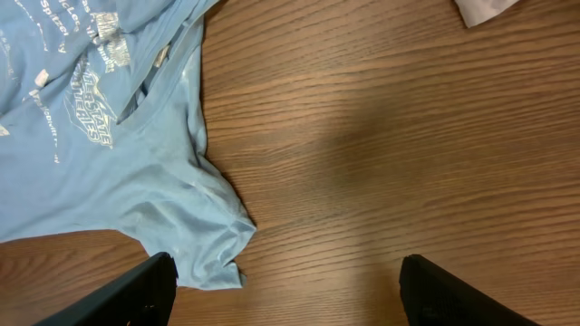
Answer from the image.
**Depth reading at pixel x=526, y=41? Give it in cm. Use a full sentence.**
In this image, the depth of pixel x=526, y=41 is roughly 27.4 centimetres.

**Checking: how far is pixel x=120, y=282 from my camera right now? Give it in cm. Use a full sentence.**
Relative to the camera, pixel x=120, y=282 sits at a depth of 7.1 centimetres.

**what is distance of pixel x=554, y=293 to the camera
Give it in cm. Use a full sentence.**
From the lens, pixel x=554, y=293 is about 32.7 centimetres away.

